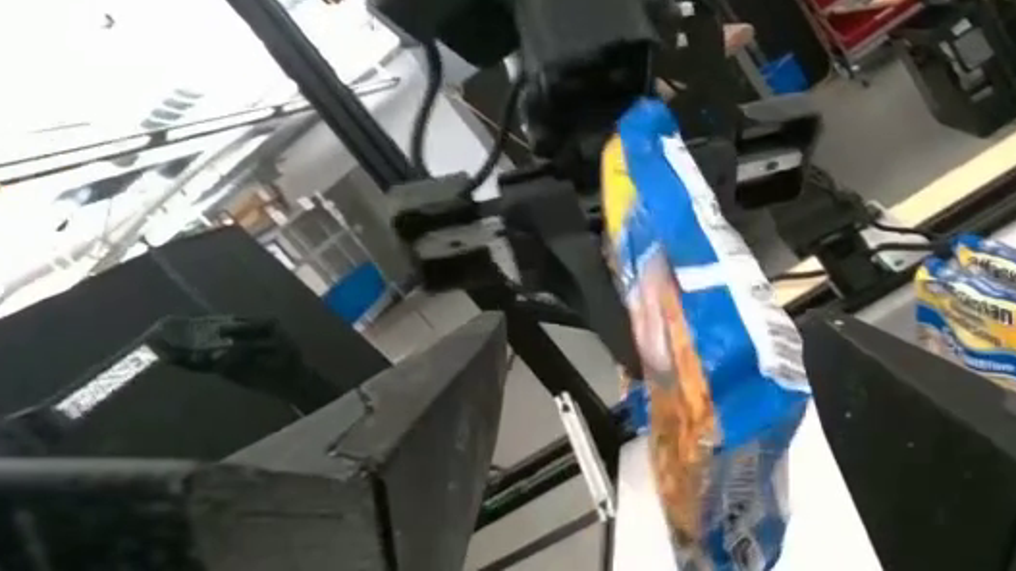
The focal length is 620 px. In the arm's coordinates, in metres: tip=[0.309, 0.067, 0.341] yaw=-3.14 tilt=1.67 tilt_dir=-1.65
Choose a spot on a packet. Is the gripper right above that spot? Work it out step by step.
Packet: at (706, 340)
Where the gripper would land: (718, 413)
Offset right in the image ≈ 0.005 m
Offset up in the image ≈ 0.010 m
Image right, in the arm's axes = (cos(yaw), sin(yaw)) = (cos(-3.14), sin(-3.14)) = (-1.000, -0.002)
Image up, in the arm's axes = (-sin(yaw), cos(yaw)) = (0.002, -1.000)
Move = offset right × image right + offset up × image up = 0.005 × (-1.000, -0.002) + 0.010 × (0.002, -1.000) = (-0.005, -0.010) m
New position = tip + move = (0.309, 0.067) + (-0.005, -0.010) = (0.304, 0.057) m
Length of the move = √((-0.005)² + (-0.010)²) = 0.011 m
Lined up (within 0.02 m)? 0.011 < 0.02, so yes
